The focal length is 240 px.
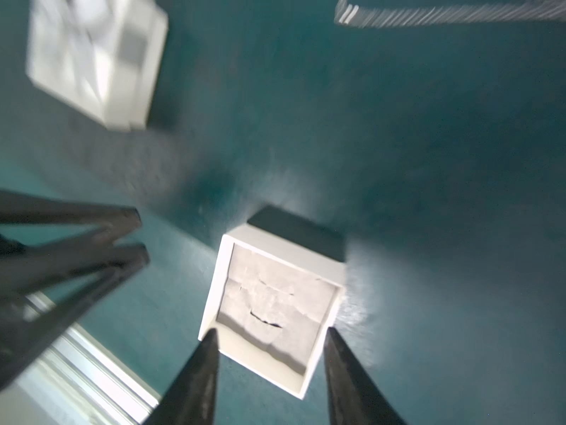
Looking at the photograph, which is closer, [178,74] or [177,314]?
[178,74]

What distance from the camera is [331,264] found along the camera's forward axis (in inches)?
5.71

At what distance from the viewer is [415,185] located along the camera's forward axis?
139 millimetres

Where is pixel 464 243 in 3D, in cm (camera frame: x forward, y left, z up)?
(13.7, -9.8, -1.6)

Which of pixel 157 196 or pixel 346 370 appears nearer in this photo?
pixel 346 370

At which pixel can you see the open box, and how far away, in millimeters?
(218, 291), 158 millimeters

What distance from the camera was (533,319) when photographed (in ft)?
0.443

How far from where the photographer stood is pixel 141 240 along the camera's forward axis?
7.67 inches

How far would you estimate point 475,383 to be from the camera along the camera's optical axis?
0.147 m

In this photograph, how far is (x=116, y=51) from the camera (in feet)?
0.431

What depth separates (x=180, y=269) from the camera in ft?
0.620

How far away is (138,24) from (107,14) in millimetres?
17

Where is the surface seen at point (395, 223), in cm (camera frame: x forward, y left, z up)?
(14.4, -6.5, -0.6)

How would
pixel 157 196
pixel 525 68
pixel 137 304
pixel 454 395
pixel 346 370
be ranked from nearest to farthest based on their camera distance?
pixel 346 370, pixel 525 68, pixel 454 395, pixel 157 196, pixel 137 304

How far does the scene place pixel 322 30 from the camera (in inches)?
5.41

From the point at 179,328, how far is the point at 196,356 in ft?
0.453

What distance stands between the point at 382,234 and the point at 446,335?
0.065m

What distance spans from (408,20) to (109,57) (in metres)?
0.168
